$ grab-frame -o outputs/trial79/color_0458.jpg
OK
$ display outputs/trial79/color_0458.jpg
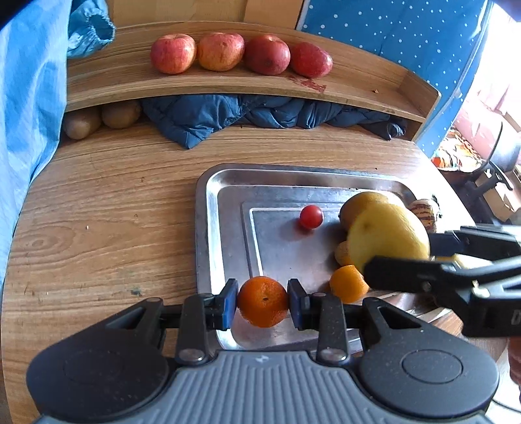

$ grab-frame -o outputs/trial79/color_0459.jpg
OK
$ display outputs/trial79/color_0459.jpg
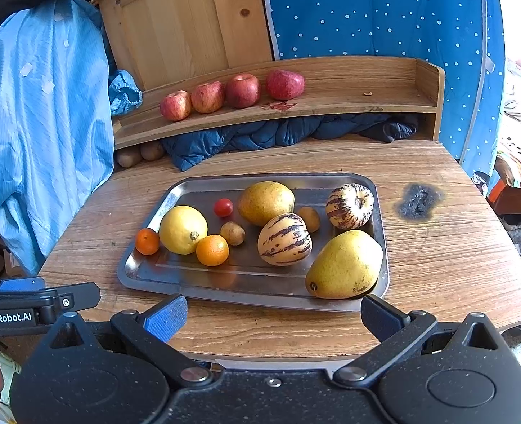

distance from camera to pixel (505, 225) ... 99.5 cm.
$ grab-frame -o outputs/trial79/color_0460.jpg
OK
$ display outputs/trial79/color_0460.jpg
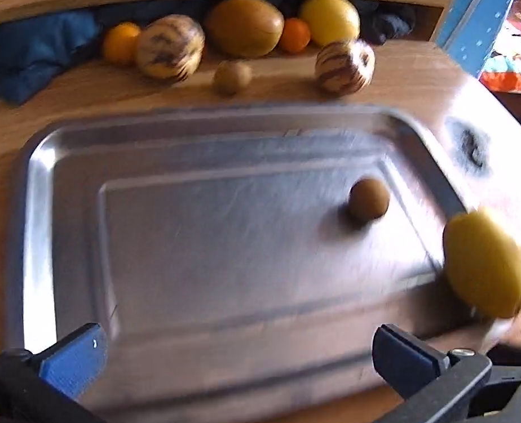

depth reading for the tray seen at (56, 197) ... 23.7 cm.
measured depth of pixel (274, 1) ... 36.4 cm.
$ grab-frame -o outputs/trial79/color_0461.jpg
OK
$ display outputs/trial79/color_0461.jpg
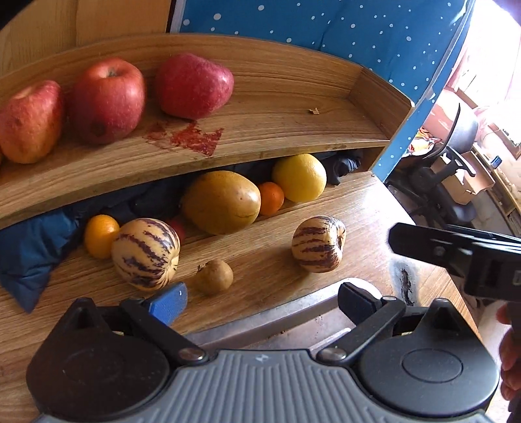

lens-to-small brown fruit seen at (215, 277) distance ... 17.4 cm.
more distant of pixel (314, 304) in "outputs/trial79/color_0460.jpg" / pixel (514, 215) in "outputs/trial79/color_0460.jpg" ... Pixel (514, 215) in "outputs/trial79/color_0460.jpg".
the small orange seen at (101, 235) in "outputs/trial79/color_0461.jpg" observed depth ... 15.4 cm.
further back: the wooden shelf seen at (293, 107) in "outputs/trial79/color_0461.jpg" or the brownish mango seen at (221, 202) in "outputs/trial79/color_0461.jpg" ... The wooden shelf.
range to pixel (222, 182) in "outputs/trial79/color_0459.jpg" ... 39.6 cm.
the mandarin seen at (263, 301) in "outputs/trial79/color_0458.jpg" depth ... 13.6 cm.
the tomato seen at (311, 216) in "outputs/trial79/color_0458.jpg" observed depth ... 23.5 cm.
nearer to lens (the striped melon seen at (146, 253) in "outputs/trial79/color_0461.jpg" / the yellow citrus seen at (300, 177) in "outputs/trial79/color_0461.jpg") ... The striped melon.
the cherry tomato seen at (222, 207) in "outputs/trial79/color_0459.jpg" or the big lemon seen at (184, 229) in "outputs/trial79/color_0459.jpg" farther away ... The cherry tomato.
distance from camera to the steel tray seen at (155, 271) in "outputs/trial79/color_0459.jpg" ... 30.3 cm.
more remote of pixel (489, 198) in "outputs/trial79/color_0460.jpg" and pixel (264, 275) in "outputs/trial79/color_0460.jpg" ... Pixel (489, 198) in "outputs/trial79/color_0460.jpg".
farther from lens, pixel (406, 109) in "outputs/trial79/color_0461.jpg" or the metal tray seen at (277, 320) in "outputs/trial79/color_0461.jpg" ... Pixel (406, 109) in "outputs/trial79/color_0461.jpg".
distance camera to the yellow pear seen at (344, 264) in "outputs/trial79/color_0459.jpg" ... 20.3 cm.
